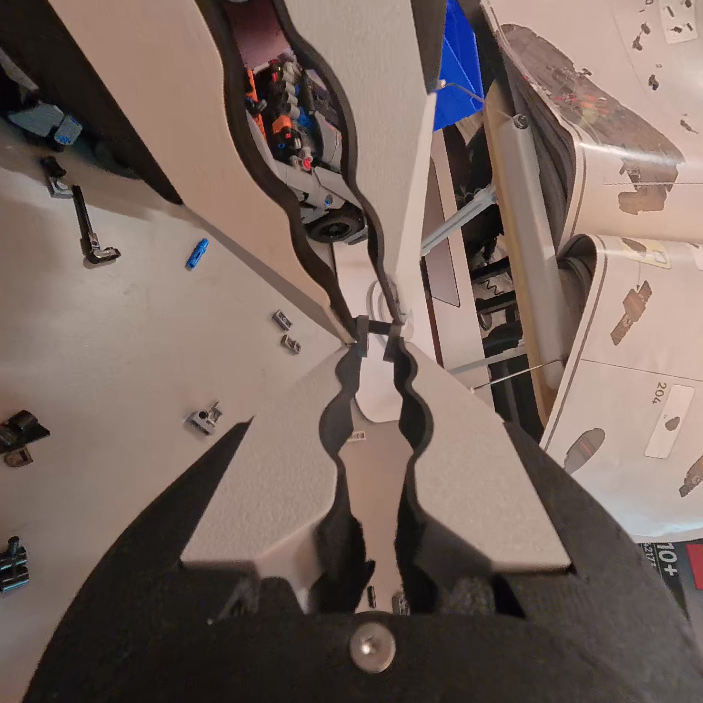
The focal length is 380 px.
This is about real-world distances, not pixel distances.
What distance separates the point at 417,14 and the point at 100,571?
0.392ft

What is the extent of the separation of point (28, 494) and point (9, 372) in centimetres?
5.4

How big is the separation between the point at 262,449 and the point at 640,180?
32.2 centimetres

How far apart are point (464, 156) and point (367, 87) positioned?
225.6 cm

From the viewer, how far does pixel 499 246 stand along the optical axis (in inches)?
100.95

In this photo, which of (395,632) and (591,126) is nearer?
(395,632)

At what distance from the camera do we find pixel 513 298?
1.988m

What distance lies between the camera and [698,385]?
9.69 inches

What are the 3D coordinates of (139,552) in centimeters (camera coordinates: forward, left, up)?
(6.4, 3.5, -3.4)

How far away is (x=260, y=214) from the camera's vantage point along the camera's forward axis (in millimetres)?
102

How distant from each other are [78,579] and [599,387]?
30.8 centimetres

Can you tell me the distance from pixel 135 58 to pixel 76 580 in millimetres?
201

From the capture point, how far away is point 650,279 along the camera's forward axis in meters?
0.238

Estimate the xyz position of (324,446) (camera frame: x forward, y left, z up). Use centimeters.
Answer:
(8.7, 0.6, -2.2)

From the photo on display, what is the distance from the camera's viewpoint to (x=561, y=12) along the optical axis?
34.2 cm

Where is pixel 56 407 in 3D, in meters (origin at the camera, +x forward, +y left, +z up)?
(0.188, 0.137, -0.028)

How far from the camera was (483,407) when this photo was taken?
9.6cm

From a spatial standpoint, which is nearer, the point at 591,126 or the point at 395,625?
the point at 395,625

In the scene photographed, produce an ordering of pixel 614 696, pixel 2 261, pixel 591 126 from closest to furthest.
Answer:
pixel 614 696 → pixel 2 261 → pixel 591 126

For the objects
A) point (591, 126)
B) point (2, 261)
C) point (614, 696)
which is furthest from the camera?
point (591, 126)

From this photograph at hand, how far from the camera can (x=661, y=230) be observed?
27.5 cm

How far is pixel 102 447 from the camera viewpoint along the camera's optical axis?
0.645 feet

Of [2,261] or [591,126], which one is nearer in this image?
[2,261]
